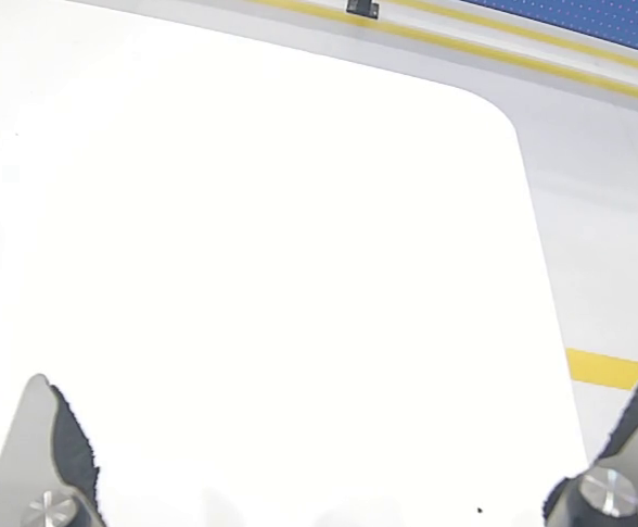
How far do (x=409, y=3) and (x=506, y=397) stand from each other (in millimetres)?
2561

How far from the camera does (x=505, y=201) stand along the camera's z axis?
0.354m

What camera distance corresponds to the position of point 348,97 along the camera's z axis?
1.334 ft

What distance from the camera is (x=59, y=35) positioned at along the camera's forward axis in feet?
1.319

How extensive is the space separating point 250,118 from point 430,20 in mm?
2341

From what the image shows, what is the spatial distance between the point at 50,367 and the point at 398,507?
0.534 feet

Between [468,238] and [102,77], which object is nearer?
[468,238]

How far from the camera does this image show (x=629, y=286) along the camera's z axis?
1482 mm

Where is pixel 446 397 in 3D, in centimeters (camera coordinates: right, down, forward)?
(6.2, 6.4, 24.5)

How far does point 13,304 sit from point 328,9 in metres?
2.363

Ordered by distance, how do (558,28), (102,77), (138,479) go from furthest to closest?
(558,28)
(102,77)
(138,479)

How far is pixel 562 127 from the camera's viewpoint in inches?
80.07

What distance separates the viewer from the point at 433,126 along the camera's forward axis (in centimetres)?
39.9

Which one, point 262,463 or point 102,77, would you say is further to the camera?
point 102,77

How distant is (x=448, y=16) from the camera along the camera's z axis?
247.4 centimetres

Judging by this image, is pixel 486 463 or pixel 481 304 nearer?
pixel 486 463

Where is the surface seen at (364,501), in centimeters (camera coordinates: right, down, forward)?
(1.9, 9.8, 20.4)

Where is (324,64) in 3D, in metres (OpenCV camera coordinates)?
(0.005, -0.152, 0.432)

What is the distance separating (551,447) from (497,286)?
99 mm

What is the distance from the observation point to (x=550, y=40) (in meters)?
2.492

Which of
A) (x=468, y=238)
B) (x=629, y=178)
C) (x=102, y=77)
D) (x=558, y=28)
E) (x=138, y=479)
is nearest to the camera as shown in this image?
(x=138, y=479)

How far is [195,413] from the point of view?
219 millimetres

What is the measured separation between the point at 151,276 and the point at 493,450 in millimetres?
187
